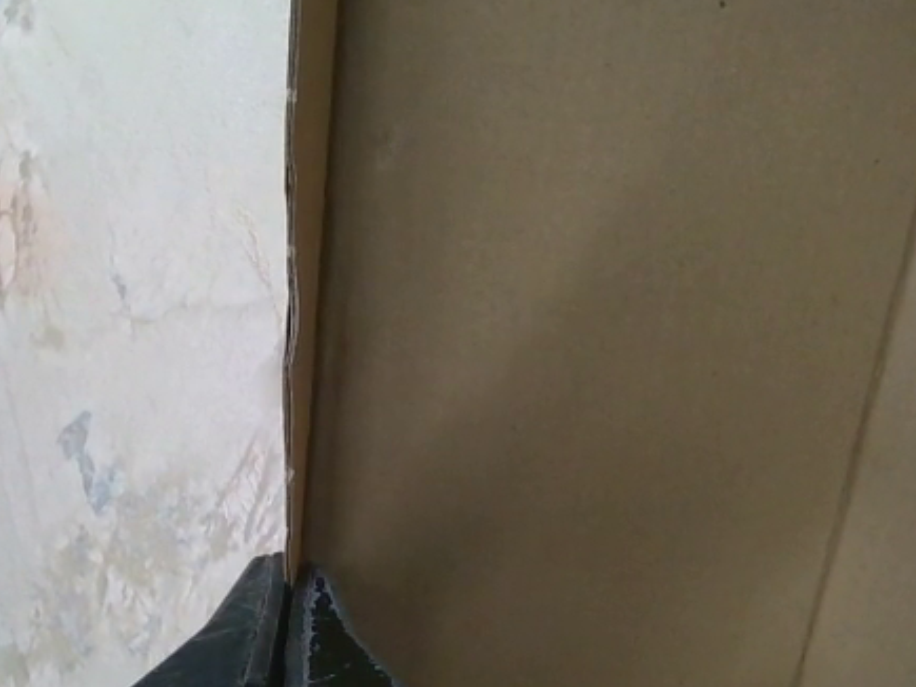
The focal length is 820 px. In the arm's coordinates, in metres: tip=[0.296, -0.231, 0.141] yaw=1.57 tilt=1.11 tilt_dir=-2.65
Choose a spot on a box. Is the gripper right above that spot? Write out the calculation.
Box: pixel (645, 355)
Where the gripper would land: (354, 570)
Offset right in the picture ≈ 0.047 m
Offset up in the picture ≈ 0.042 m
Picture right, in the arm's axes = (cos(yaw), sin(yaw)) = (cos(1.57), sin(1.57)) = (0.001, 1.000)
Picture up, in the arm's axes = (-sin(yaw), cos(yaw)) = (-1.000, 0.001)
Move = offset right × picture right + offset up × picture up = 0.047 × (0.001, 1.000) + 0.042 × (-1.000, 0.001) = (-0.042, 0.047) m
New position = tip + move = (0.296, -0.231) + (-0.042, 0.047) = (0.254, -0.184) m
Length of the move = √((-0.042)² + 0.047²) = 0.063 m
Lined up (within 0.02 m)? 0.063 ≥ 0.02, so no
